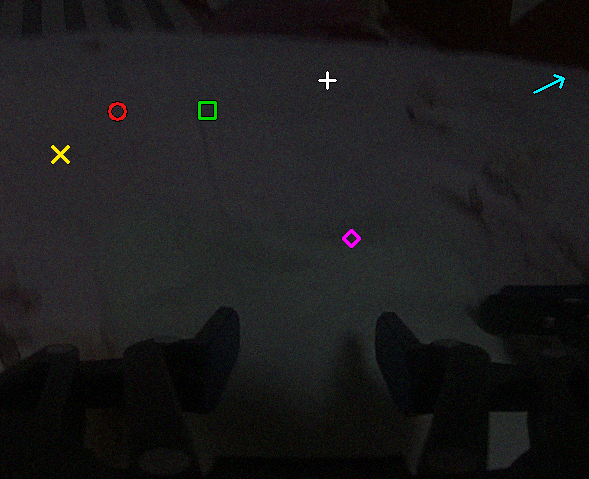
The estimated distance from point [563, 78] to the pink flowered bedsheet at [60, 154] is 0.793m.
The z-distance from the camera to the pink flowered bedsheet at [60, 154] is 0.267m.
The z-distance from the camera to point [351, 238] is 0.247m.
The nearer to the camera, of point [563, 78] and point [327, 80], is point [327, 80].
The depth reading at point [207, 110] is 0.341m.
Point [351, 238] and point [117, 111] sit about 0.183m from each other.
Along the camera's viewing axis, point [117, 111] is 0.310m out.
